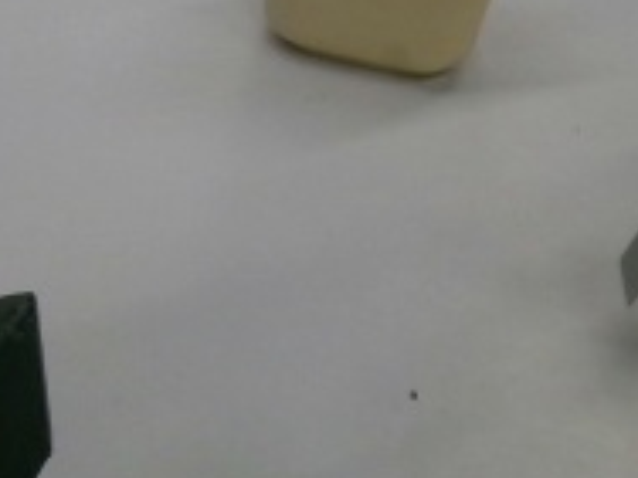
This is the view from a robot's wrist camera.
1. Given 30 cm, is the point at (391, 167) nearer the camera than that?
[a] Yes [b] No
a
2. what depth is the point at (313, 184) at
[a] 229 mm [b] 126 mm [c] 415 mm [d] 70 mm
a
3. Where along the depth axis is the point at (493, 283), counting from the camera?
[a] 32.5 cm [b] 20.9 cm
b
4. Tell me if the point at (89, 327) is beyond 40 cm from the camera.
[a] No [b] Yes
a
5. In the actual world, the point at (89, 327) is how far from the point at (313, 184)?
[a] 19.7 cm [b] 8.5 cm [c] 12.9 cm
b
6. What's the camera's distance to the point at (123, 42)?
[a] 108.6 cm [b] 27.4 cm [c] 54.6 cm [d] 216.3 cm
b
